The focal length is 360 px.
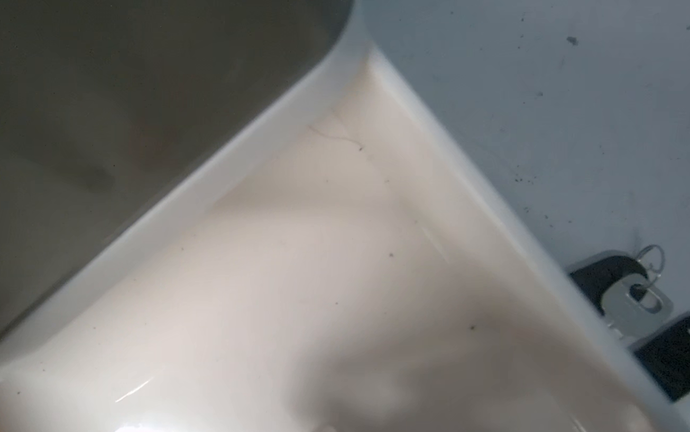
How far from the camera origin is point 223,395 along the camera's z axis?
11.3cm

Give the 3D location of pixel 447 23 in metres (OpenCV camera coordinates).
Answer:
(0.051, -0.093, 0.216)

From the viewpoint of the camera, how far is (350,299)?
0.116m

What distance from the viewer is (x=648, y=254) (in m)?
0.181

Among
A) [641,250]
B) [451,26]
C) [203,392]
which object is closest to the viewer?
[203,392]

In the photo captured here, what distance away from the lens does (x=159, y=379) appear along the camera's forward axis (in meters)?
0.114

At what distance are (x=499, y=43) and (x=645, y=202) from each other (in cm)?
9.7

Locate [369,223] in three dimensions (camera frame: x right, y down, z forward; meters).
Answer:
(0.007, 0.003, 0.118)

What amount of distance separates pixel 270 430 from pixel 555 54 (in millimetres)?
208

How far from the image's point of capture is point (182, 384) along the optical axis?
0.114 metres

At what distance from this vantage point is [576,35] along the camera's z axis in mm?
205

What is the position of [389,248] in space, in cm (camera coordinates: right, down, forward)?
(1.3, 1.0, 11.7)

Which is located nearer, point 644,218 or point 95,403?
point 95,403

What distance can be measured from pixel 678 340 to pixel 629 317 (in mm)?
19

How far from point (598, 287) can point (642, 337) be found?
25 mm

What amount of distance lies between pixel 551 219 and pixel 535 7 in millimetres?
100

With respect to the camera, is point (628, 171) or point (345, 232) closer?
point (345, 232)

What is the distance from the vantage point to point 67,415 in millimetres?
114

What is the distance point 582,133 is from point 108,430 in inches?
9.44

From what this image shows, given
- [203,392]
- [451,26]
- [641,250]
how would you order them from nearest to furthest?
[203,392] < [641,250] < [451,26]

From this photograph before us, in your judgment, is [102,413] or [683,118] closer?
[102,413]

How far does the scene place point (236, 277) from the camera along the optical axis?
0.383 ft

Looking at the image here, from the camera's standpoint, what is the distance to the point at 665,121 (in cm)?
19.2
